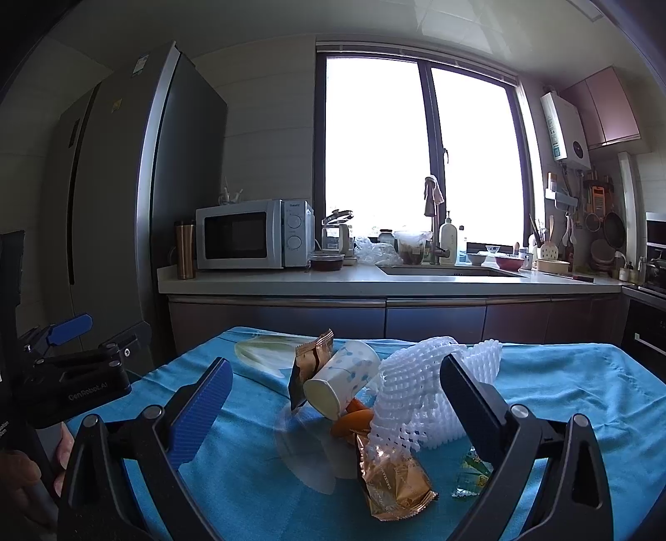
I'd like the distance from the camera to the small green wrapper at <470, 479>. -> 16.3 cm.
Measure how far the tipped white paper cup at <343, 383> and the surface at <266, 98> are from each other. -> Just about 149.8 cm.
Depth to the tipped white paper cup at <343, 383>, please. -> Approximately 23.4 cm.
